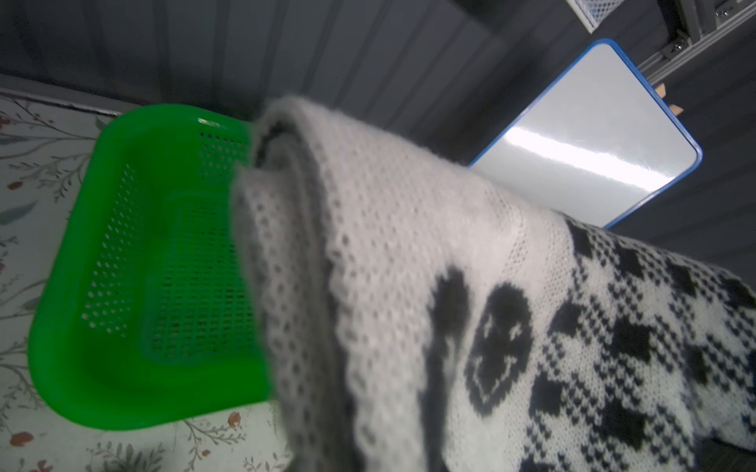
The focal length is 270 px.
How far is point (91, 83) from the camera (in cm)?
32.6
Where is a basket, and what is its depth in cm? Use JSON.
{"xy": [145, 353], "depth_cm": 24.7}
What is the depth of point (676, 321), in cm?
15.3
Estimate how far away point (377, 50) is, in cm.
37.3
